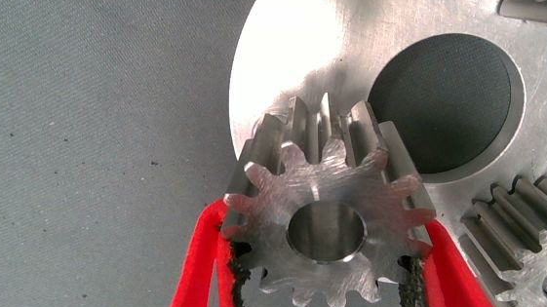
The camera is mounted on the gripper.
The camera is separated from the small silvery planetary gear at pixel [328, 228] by 3.1 inches.
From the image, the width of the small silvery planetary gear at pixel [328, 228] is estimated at 1.5 inches.
